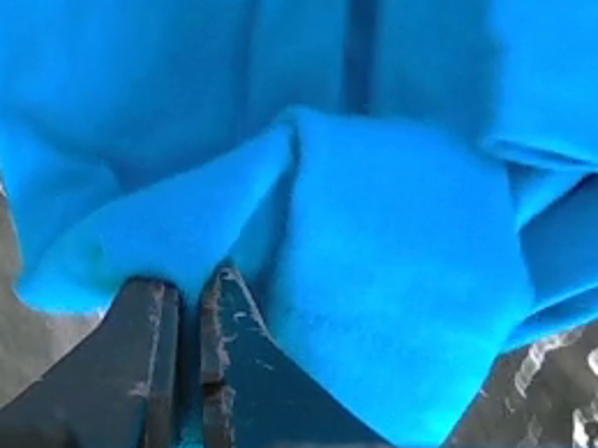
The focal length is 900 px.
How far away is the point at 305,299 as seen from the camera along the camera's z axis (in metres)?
0.145

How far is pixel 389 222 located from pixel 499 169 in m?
0.028

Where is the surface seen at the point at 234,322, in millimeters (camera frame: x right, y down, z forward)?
(-8, 12, 114)

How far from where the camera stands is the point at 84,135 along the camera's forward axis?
0.238 meters

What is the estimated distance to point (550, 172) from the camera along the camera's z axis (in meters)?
0.174

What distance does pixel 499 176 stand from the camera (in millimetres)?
167

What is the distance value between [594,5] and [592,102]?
0.064ft

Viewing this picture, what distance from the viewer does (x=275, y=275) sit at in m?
0.144

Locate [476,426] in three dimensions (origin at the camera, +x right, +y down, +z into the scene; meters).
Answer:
(0.065, 0.075, 0.347)

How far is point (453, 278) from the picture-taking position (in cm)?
15.4

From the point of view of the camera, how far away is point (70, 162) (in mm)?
237

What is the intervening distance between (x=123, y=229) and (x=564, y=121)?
0.268 feet

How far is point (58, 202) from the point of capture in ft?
0.771

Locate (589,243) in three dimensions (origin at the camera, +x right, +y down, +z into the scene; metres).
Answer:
(0.055, 0.003, 0.178)

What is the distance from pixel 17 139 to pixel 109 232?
0.108 m

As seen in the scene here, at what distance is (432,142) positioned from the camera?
0.540ft

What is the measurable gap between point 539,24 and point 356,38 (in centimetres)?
7.4
